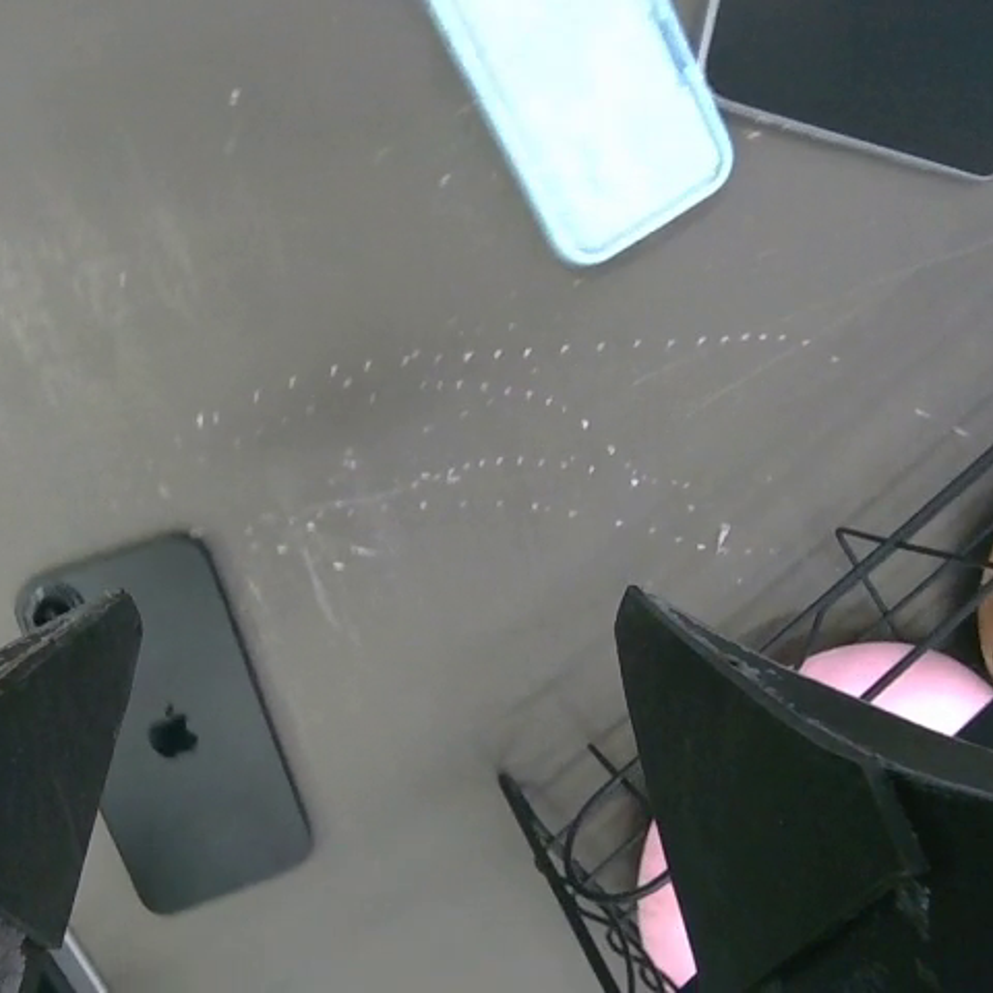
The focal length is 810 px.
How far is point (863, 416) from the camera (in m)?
0.347
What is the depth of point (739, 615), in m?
0.354
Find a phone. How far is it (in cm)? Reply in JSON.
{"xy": [915, 81], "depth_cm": 31.5}
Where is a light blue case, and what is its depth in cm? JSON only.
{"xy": [592, 94], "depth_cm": 29.5}
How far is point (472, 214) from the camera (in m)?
0.299
